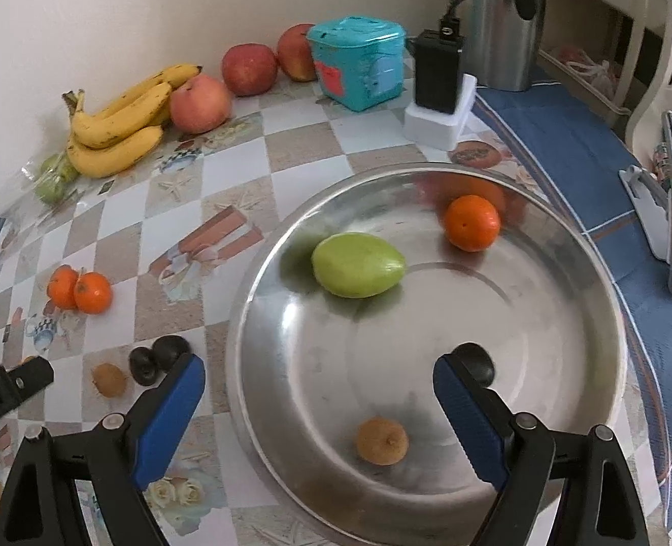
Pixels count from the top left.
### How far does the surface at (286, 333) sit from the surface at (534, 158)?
10.5 inches

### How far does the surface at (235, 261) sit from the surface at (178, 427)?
6.1 inches

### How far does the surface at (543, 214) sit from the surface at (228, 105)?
12.9 inches

